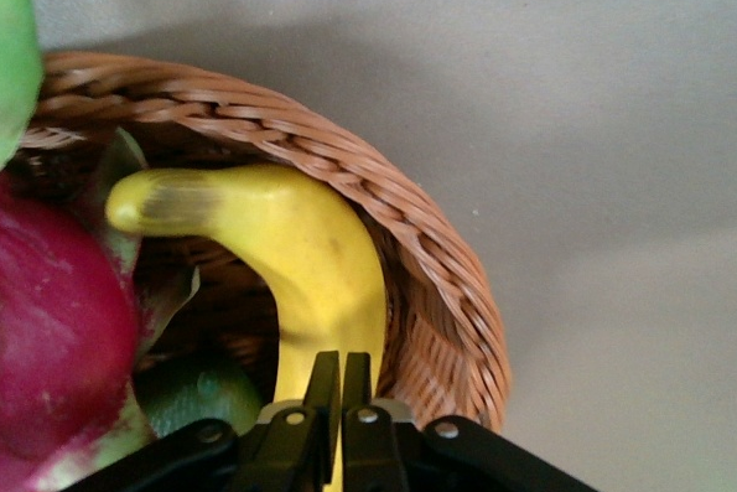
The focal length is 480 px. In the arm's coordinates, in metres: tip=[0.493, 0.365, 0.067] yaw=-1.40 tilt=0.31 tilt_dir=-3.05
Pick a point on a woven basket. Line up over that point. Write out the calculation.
Woven basket: pixel (435, 264)
Spot straight below the gripper: (353, 273)
Error right in the image ~ 0.030 m
Error up in the image ~ 0.046 m
Image right, in the arm's axes = (cos(yaw), sin(yaw)) = (cos(-1.40), sin(-1.40)) = (0.170, -0.985)
Image up, in the arm's axes = (-sin(yaw), cos(yaw)) = (0.985, 0.170)
Move = error right * image right + error up * image up = 0.030 * (0.170, -0.985) + 0.046 * (0.985, 0.170) = (0.050, -0.022) m
New position = tip + move = (0.493, 0.365) + (0.050, -0.022) = (0.543, 0.343) m
Length of the move = sqrt(0.050**2 + (-0.022)**2) = 0.055 m
Already lined up (within 0.02 m)? 0.055 >= 0.02, so no
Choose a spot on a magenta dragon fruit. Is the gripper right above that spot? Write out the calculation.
Magenta dragon fruit: pixel (37, 326)
Spot straight below the gripper: (353, 273)
Error right in the image ~ -0.075 m
Error up in the image ~ 0.043 m, ignoring height (the point only appears below the landing spot because of the viewpoint)
Image right, in the arm's axes = (cos(yaw), sin(yaw)) = (cos(-1.40), sin(-1.40)) = (0.170, -0.985)
Image up, in the arm's axes = (-sin(yaw), cos(yaw)) = (0.985, 0.170)
Move = error right * image right + error up * image up = -0.075 * (0.170, -0.985) + 0.043 * (0.985, 0.170) = (0.030, 0.081) m
New position = tip + move = (0.493, 0.365) + (0.030, 0.081) = (0.523, 0.446) m
Length of the move = sqrt(0.030**2 + 0.081**2) = 0.086 m
Lined up (within 0.02 m)? 0.086 >= 0.02, so no
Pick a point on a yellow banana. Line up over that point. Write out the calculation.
Yellow banana: pixel (302, 252)
Spot straight below the gripper: (353, 273)
Error right in the image ~ -0.010 m
Error up in the image ~ 0.049 m
Image right, in the arm's axes = (cos(yaw), sin(yaw)) = (cos(-1.40), sin(-1.40)) = (0.170, -0.985)
Image up, in the arm's axes = (-sin(yaw), cos(yaw)) = (0.985, 0.170)
Move = error right * image right + error up * image up = -0.010 * (0.170, -0.985) + 0.049 * (0.985, 0.170) = (0.047, 0.018) m
New position = tip + move = (0.493, 0.365) + (0.047, 0.018) = (0.540, 0.383) m
Length of the move = sqrt(0.047**2 + 0.018**2) = 0.050 m
Already lined up (within 0.02 m)? 0.050 >= 0.02, so no
